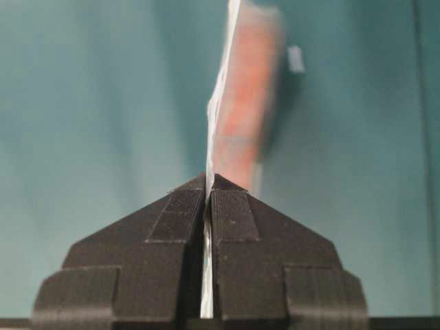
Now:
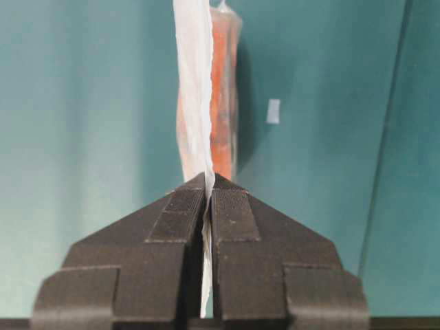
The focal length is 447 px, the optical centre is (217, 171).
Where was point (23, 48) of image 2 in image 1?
[59, 57]
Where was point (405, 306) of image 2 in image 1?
out of view
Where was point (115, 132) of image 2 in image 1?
[153, 113]
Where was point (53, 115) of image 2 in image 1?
[98, 111]
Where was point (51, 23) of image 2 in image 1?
[76, 28]
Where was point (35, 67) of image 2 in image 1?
[73, 71]
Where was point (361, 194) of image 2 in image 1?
[412, 119]
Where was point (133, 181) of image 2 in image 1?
[180, 157]
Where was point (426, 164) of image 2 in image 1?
out of view
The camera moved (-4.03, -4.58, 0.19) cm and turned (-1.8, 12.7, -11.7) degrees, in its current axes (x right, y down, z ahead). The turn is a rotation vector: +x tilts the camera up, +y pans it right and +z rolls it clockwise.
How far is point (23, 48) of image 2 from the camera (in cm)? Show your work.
In image 1: (59, 57)
Lens distortion: small
Corrected for the turn = (59, 57) rotated by (1.8, -12.7, 11.7) degrees = (-33, -15)
Disparity in y = -15 - 48 = -63 px
Pixels from centre = -15 - 171 = -186 px
Depth = (focal length × move down - pixels from centre × move ahead) / disparity = (447 × (-4.58) - (-186) × 0.19) / (-63) = (-2047.26 - (-35.34)) / (-63) = -2011.92 / (-63) = 31.9 cm
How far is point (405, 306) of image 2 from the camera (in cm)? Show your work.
In image 1: out of view, so can't triangulate
Depth by eye ≈ 39.8 cm
